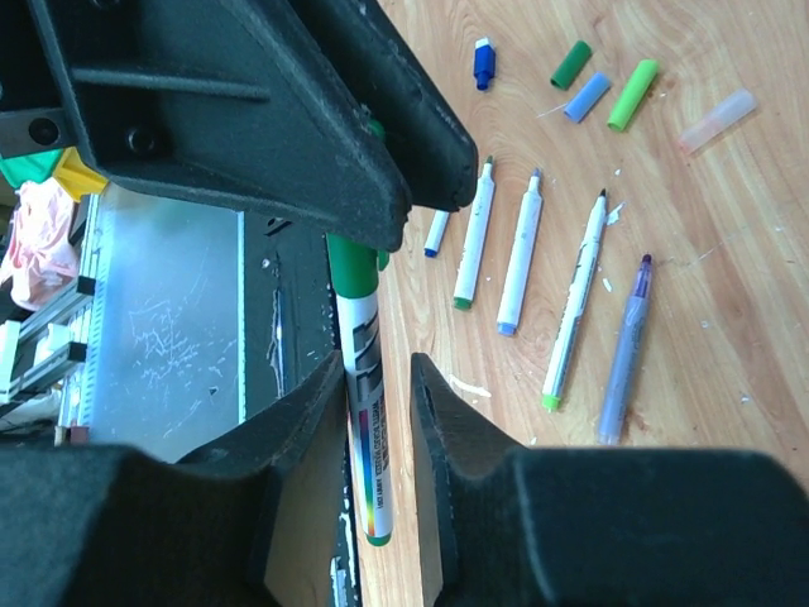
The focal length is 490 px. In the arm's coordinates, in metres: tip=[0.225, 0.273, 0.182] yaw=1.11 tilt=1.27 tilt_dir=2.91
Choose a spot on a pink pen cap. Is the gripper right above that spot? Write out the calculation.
Pink pen cap: pixel (740, 104)
Going straight down, the gripper lands at: (566, 413)
Error right in the image ≈ 0.113 m
Error up in the image ≈ 0.152 m
Image right, in the arm's axes = (cos(yaw), sin(yaw)) = (cos(1.11), sin(1.11)) = (0.445, 0.896)
Image up, in the arm's axes = (-sin(yaw), cos(yaw)) = (-0.896, 0.445)
Move = error right × image right + error up × image up = 0.113 × (0.445, 0.896) + 0.152 × (-0.896, 0.445) = (-0.086, 0.169) m
New position = tip + move = (0.225, 0.273) + (-0.086, 0.169) = (0.139, 0.442) m
Length of the move = √((-0.086)² + 0.169²) = 0.190 m
Lined up (within 0.02 m)? 0.190 ≥ 0.02, so no
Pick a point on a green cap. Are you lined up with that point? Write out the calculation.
Green cap: pixel (633, 94)
Going straight down, the gripper lands at: (566, 413)
Error right in the image ≈ 0.065 m
Error up in the image ≈ 0.182 m
Image right, in the arm's axes = (cos(yaw), sin(yaw)) = (cos(1.11), sin(1.11)) = (0.445, 0.896)
Image up, in the arm's axes = (-sin(yaw), cos(yaw)) = (-0.896, 0.445)
Move = error right × image right + error up × image up = 0.065 × (0.445, 0.896) + 0.182 × (-0.896, 0.445) = (-0.134, 0.139) m
New position = tip + move = (0.225, 0.273) + (-0.134, 0.139) = (0.091, 0.412) m
Length of the move = √((-0.134)² + 0.139²) = 0.193 m
Lined up (within 0.02 m)? 0.193 ≥ 0.02, so no
